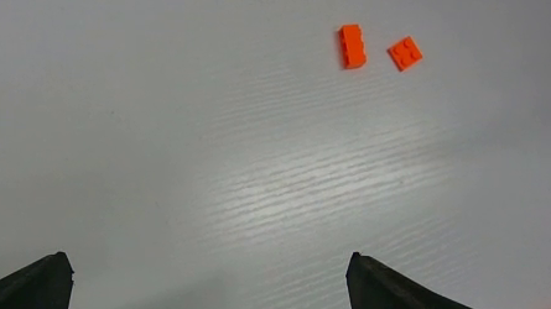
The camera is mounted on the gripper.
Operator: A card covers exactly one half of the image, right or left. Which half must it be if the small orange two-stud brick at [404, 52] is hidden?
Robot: right
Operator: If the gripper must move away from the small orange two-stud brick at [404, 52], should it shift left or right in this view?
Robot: left
